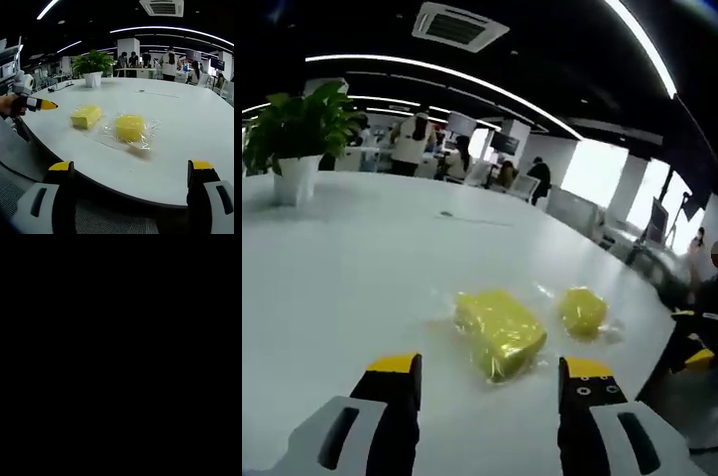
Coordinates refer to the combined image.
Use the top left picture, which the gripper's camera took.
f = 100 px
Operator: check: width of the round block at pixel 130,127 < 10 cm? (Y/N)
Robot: Y
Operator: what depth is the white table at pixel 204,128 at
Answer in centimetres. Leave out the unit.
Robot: 29.3
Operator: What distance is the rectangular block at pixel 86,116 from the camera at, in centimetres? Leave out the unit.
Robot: 29.4
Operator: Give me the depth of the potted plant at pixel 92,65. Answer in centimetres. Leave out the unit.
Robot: 71.5
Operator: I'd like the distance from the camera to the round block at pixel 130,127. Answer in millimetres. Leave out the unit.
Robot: 253
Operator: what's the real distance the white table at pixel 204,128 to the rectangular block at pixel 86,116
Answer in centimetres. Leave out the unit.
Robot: 39.1
